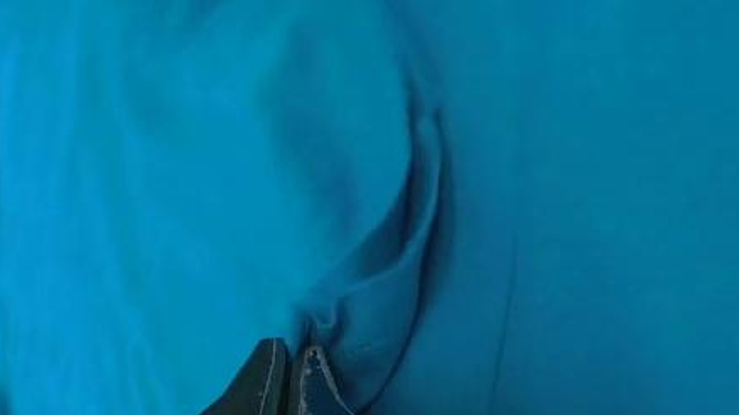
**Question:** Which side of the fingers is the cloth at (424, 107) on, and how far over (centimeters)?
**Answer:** 3.7 centimeters right

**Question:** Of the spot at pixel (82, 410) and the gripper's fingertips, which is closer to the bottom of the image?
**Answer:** the spot at pixel (82, 410)

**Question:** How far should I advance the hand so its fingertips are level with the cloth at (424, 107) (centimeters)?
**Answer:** approx. 7.8 centimeters

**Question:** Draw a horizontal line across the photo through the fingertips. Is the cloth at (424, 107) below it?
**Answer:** no

